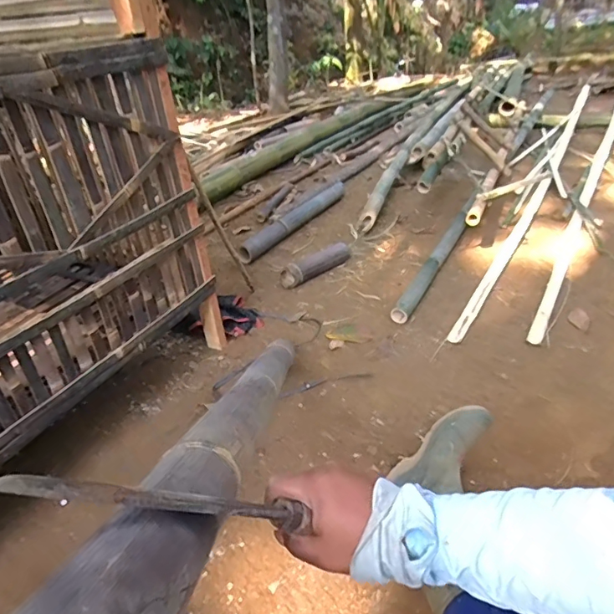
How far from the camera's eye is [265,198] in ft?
9.195

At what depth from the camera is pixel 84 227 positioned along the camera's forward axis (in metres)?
0.978

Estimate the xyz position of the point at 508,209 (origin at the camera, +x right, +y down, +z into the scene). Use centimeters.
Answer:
(104.2, -50.5, 249.8)

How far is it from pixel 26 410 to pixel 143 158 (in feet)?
1.924

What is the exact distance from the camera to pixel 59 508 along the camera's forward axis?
1034 mm

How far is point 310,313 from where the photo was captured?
167.0 cm

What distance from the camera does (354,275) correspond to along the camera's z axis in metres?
1.887

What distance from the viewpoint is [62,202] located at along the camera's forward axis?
0.928 meters

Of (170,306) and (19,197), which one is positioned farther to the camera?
(170,306)

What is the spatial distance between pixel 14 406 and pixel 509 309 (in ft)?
4.782

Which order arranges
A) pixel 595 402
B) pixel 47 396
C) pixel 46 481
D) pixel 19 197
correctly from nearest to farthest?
pixel 46 481
pixel 19 197
pixel 47 396
pixel 595 402

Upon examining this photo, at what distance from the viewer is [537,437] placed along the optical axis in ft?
3.788

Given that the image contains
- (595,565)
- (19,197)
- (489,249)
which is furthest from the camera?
(489,249)

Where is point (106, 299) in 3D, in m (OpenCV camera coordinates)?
(-0.445, -0.018, 1.070)

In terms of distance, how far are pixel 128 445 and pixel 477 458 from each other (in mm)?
833

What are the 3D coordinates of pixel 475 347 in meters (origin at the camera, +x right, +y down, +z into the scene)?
(0.506, 0.122, 1.446)

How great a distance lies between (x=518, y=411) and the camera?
121.2 centimetres

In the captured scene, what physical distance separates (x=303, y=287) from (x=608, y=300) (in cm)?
107.0

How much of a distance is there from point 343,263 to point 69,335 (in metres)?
1.190

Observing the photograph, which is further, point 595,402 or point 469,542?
point 595,402

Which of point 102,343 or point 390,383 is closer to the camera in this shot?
point 102,343

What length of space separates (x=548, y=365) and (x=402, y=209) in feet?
4.451

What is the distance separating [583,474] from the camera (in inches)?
44.04
